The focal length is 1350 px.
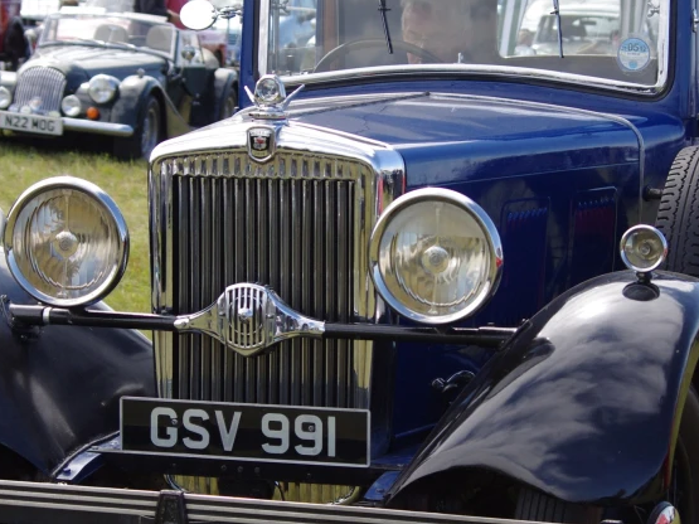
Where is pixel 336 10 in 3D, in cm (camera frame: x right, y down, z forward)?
(-4, -80, 428)

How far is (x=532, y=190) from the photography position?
11.4 ft

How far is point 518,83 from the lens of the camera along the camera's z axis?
13.1 feet

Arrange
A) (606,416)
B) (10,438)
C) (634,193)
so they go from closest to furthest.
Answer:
(606,416)
(10,438)
(634,193)

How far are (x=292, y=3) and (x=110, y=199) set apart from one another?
60.5 inches

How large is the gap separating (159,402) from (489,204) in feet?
3.11

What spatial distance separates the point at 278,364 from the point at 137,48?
9847 millimetres

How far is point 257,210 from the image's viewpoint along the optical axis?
3140mm

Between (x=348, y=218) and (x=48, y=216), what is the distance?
719mm

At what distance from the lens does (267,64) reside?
4418mm

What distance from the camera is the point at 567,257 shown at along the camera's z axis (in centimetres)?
364

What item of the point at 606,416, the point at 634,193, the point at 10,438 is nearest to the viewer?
the point at 606,416

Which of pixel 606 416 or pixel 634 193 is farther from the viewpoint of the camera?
pixel 634 193

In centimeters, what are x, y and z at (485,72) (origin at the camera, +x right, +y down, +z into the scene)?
(41, -57, 402)

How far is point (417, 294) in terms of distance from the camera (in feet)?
9.63

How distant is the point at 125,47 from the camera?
12572 millimetres

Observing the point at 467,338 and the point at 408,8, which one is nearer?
the point at 467,338

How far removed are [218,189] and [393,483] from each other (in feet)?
2.62

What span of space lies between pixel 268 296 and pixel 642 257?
844 millimetres

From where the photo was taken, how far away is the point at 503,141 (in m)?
3.41

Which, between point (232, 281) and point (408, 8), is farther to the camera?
point (408, 8)

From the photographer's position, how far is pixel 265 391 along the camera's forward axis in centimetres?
318

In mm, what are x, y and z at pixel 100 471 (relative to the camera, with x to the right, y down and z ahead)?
(-604, 508, 3268)
